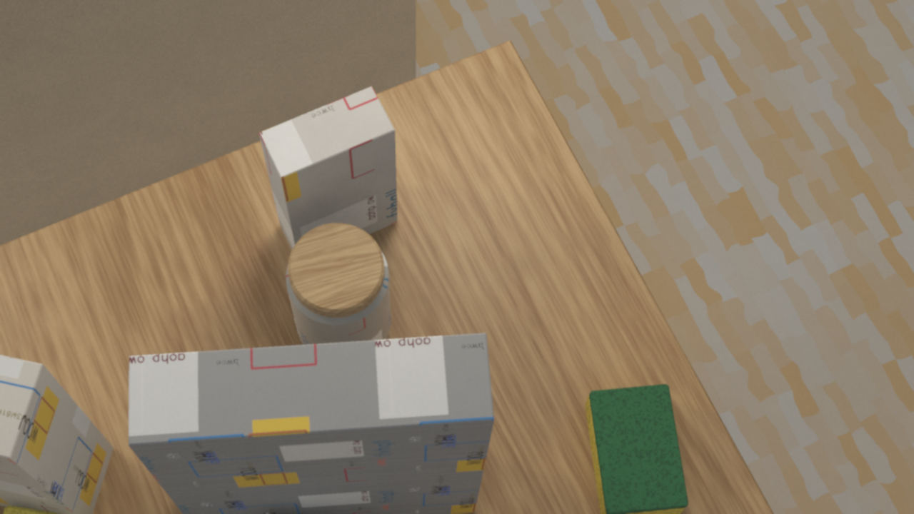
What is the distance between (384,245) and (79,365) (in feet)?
0.834

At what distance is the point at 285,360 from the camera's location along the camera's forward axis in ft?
2.584

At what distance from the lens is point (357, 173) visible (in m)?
0.995

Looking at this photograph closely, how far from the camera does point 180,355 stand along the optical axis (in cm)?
78.7

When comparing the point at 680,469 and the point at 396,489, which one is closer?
the point at 396,489

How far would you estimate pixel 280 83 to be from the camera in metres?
1.514

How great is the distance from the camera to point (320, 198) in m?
1.004

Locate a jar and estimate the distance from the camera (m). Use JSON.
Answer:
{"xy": [338, 286], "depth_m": 0.960}

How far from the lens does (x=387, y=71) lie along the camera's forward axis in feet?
5.251

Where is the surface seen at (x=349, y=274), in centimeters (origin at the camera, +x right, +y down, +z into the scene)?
(-7.5, 1.2, 96.4)

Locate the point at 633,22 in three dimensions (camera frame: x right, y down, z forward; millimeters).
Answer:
(242, -323, 1898)

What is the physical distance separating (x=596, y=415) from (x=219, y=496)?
28.8 centimetres

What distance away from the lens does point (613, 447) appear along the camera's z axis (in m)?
1.016

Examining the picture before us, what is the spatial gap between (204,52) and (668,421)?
0.641 m

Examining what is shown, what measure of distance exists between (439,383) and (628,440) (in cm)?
27.8

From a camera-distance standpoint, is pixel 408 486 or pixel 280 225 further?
pixel 280 225

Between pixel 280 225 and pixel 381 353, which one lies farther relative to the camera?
pixel 280 225

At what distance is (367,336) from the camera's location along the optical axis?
101.5cm

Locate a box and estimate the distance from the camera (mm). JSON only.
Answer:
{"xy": [317, 426], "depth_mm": 774}
